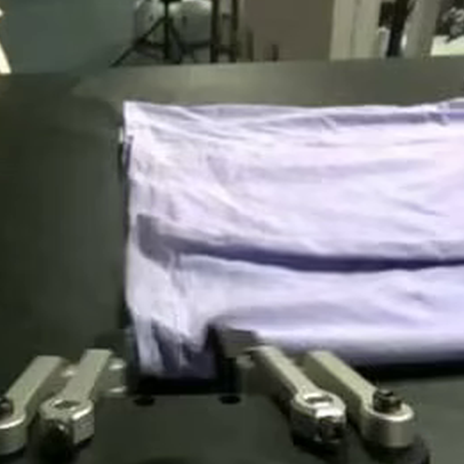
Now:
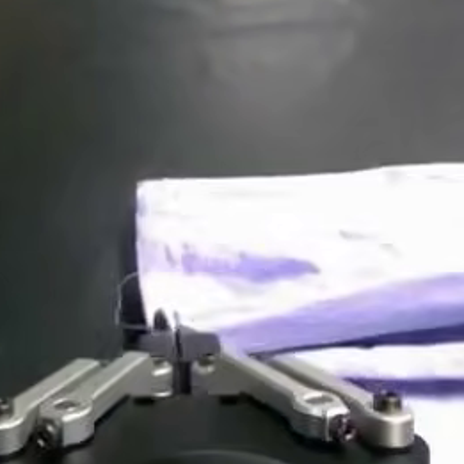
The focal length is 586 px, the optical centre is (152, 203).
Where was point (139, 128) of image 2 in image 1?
[30, 228]
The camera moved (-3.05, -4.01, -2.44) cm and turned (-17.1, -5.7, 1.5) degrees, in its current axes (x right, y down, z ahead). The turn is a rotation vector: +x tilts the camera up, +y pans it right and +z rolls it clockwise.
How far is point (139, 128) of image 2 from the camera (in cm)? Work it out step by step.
Match in image 1: (30, 228)
Lens distortion: small
With the camera's turn undone = (30, 228) rotated by (17.1, 5.7, -1.5) degrees = (86, 53)
Disparity in y = 53 − 128 = -75 px
Pixels from centre = 53 − 203 = -150 px
Depth = (focal length × move down − pixels from centre × move ahead) / disparity = (586 × (-4.01) − (-150) × (-2.44)) / (-75) = (-2349.86 − 366) / (-75) = -2715.86 / (-75) = 36.2 cm
